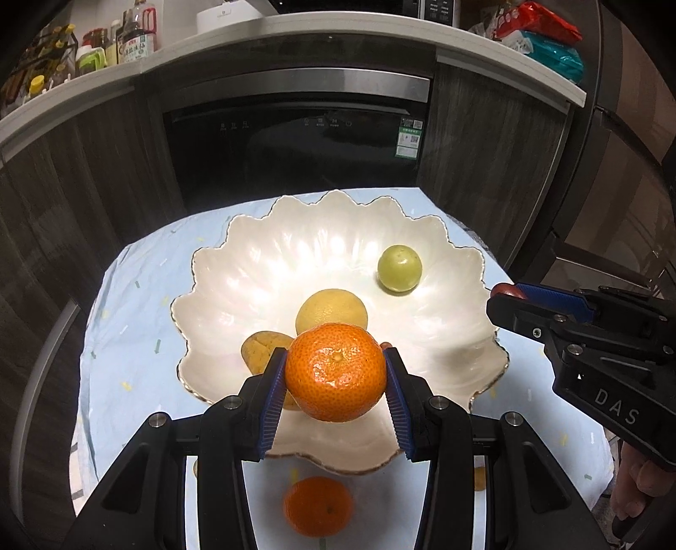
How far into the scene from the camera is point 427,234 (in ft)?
0.891

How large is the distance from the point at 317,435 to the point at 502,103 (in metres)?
0.588

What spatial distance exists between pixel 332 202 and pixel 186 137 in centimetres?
45.6

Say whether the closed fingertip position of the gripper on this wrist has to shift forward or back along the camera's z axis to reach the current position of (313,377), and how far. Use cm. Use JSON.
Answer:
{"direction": "back", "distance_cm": 3.7}

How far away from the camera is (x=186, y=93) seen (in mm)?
375

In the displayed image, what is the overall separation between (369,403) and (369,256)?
221 millimetres

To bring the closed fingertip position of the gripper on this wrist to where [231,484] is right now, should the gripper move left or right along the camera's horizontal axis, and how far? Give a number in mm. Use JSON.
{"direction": "left", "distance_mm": 24}

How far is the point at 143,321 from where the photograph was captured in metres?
0.236

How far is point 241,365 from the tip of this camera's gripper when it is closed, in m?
0.107

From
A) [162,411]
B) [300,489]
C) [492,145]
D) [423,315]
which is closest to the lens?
[300,489]

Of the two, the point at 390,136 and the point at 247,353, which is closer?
the point at 247,353

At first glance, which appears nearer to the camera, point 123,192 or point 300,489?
point 300,489

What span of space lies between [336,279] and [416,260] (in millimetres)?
90

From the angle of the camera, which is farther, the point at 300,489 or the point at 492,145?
the point at 492,145

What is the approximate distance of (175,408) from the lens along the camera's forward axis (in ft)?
0.597

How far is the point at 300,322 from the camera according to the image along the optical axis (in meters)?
0.195

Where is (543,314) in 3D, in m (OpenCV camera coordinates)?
(0.098, 0.012, 0.092)

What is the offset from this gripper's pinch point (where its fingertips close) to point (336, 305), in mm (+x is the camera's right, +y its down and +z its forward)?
(2, -21, 66)

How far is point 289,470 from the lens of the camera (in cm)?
16.1

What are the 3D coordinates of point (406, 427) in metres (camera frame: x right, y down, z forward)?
(0.023, 0.045, 0.074)

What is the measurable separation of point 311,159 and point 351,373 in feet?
1.650

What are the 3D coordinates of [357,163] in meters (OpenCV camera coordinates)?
(0.047, -0.255, 0.490)

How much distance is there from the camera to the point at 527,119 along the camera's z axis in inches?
12.79

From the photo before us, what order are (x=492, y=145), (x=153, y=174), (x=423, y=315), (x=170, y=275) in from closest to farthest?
1. (x=423, y=315)
2. (x=170, y=275)
3. (x=492, y=145)
4. (x=153, y=174)

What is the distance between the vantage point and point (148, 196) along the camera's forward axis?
502 millimetres

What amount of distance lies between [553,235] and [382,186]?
422 millimetres

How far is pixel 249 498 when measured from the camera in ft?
0.461
